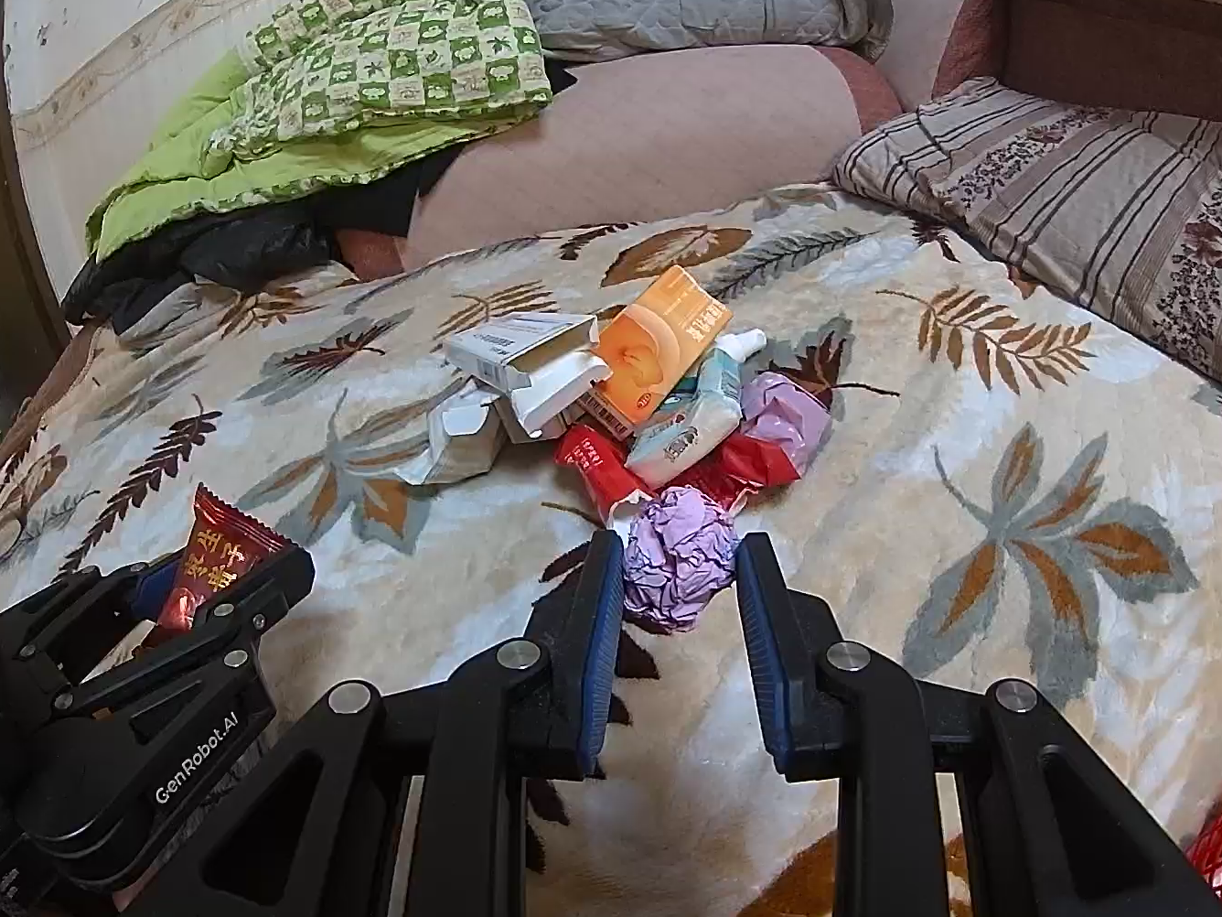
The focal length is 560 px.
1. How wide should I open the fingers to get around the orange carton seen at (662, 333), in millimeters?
Around 45 millimeters
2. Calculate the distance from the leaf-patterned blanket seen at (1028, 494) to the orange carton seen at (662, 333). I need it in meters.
Around 0.203 meters
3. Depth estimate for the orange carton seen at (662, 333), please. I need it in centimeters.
Around 29.2 centimeters
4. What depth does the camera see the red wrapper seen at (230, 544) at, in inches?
Around 5.5 inches
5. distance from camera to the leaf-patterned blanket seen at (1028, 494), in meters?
Around 0.227 meters
